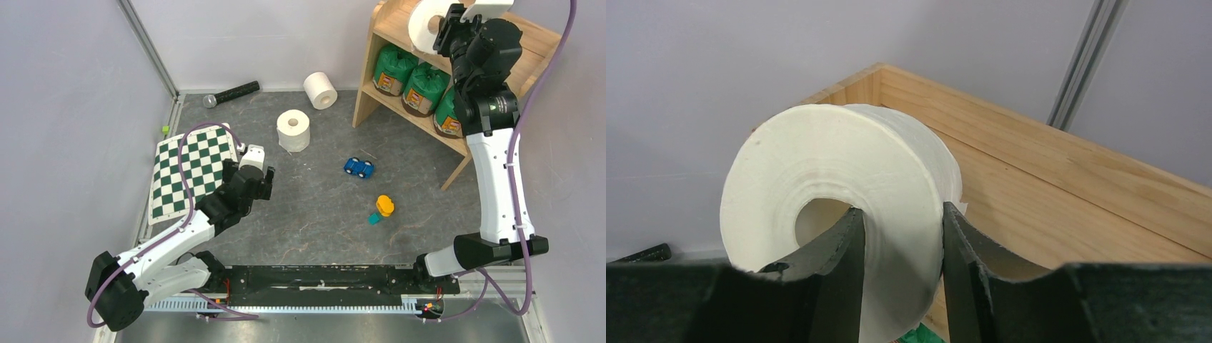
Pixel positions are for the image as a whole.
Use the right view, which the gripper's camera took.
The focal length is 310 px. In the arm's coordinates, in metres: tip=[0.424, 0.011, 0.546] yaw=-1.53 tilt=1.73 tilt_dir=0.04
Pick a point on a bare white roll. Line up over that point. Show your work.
Bare white roll: pixel (821, 164)
Spot straight below the gripper: (904, 207)
Offset right in the picture ≈ -0.036 m
Offset up in the picture ≈ -0.001 m
Picture right, in the arm's axes = (cos(yaw), sin(yaw)) = (cos(-1.53), sin(-1.53)) = (0.041, -0.999)
Picture up, in the arm's axes = (-sin(yaw), cos(yaw)) = (0.999, 0.041)
Move = offset right · picture right + offset up · picture up = -0.036 · (0.041, -0.999) + (-0.001) · (0.999, 0.041) = (-0.002, 0.036) m
Goal = tip + move = (0.424, 0.011) + (-0.002, 0.036) = (0.422, 0.047) m
Distance to move = √((-0.002)² + 0.036²) = 0.036 m
Lined up before the move (within 0.02 m)? 0.036 ≥ 0.02, so no
